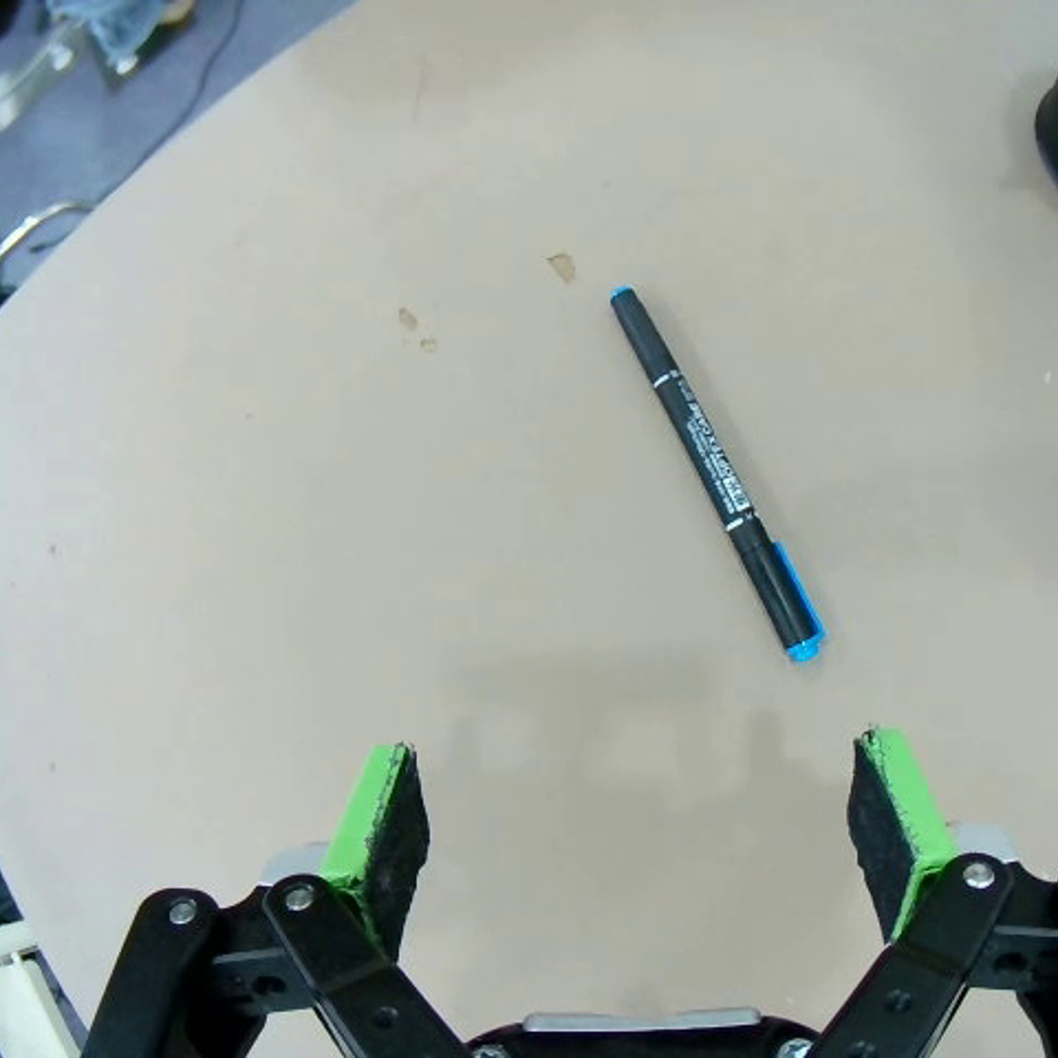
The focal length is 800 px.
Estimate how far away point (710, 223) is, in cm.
25.9
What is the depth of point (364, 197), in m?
0.281
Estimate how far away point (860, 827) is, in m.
0.131
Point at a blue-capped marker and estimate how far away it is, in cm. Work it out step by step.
Location: (794, 618)
Opposite edges: (626, 287), (813, 657)
Size in the image = sqrt((813 - 626)**2 + (657 - 287)**2) = 415 px
Actual size ~ 13.2 cm
Distance from the camera = focal length * actual size / size in the image = 800 * 13.2 / 415 = 25.4 cm
